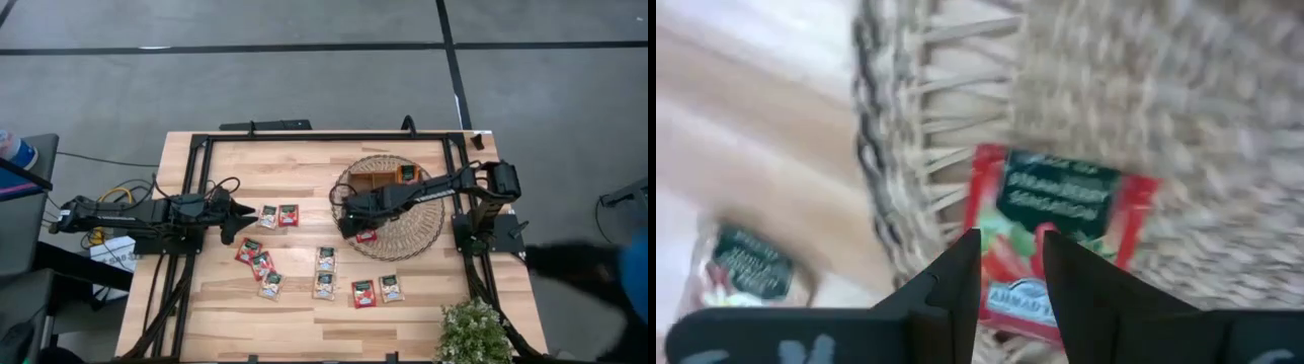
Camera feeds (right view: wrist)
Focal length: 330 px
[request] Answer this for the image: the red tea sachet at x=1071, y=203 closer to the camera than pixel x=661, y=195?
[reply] Yep
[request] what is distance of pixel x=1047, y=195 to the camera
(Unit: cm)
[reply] About 12 cm
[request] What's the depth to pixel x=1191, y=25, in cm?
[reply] About 11 cm
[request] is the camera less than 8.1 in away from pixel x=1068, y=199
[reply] Yep
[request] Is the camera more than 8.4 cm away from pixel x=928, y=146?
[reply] Yep
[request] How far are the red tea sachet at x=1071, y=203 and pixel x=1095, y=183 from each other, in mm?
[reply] About 11 mm
